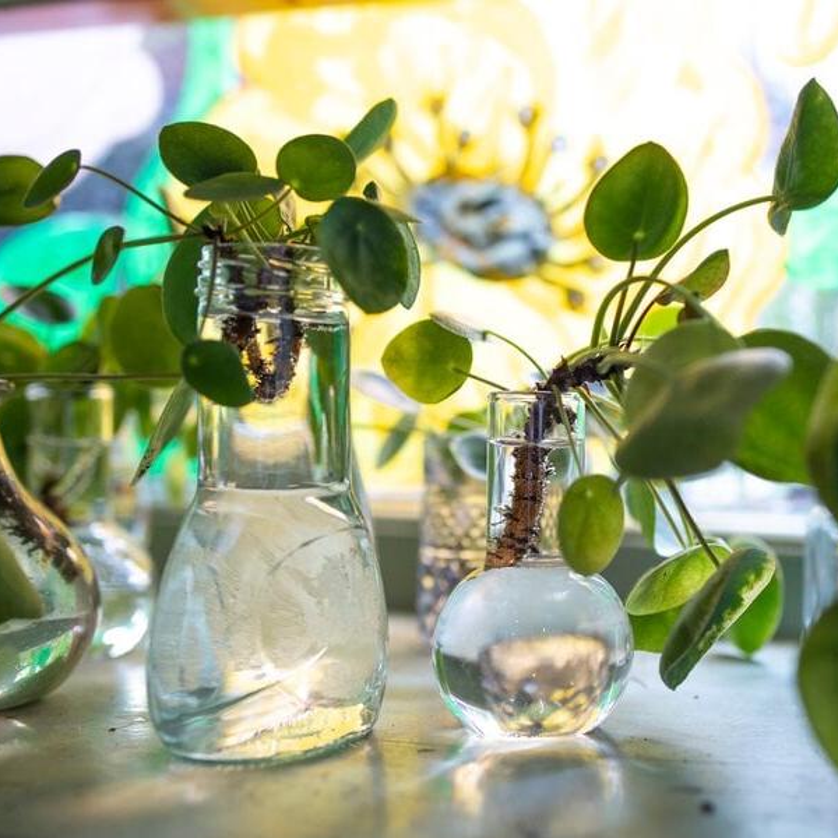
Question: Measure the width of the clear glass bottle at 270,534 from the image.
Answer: Close to 5.9 cm.

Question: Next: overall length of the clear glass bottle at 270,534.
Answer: Somewhere around 15.7 cm.

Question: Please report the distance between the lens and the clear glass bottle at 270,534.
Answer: Estimated at 55.1 cm.

